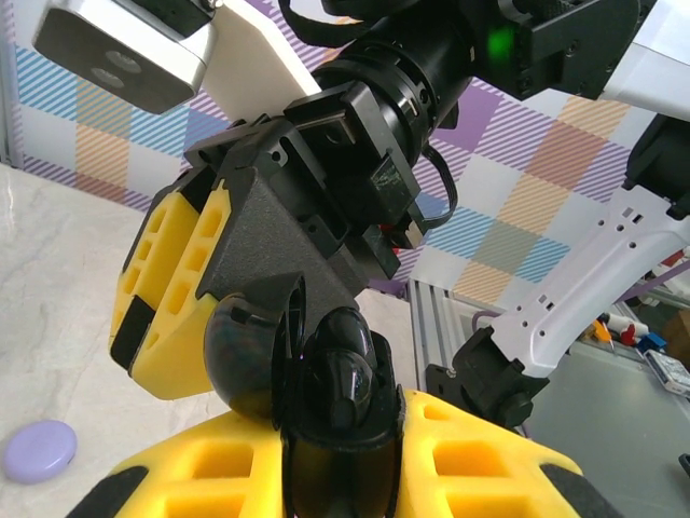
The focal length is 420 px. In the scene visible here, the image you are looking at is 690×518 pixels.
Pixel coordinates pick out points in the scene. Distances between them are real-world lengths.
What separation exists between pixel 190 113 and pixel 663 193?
0.620m

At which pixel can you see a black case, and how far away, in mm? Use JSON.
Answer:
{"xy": [323, 399], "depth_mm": 71}

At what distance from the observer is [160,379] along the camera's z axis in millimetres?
122

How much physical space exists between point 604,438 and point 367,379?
690mm

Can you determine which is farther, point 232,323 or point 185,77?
point 185,77

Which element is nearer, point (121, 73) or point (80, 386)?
point (121, 73)

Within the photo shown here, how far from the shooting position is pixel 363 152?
5.19 inches

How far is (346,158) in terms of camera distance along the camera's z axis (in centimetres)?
13.7

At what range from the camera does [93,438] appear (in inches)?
14.74

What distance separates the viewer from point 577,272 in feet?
1.263

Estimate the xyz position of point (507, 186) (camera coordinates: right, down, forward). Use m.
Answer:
(0.272, -0.120, 0.682)

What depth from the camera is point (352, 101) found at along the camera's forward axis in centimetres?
12.1

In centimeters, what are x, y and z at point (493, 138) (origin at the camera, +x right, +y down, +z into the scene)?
(23.6, -18.6, 64.4)

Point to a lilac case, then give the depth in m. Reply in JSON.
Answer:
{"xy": [39, 450], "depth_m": 0.335}

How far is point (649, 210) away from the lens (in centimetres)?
35.2

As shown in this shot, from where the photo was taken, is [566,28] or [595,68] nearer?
[566,28]

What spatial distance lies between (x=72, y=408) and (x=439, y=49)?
1.391 feet

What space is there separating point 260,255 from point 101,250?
545 mm

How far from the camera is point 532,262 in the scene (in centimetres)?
75.2
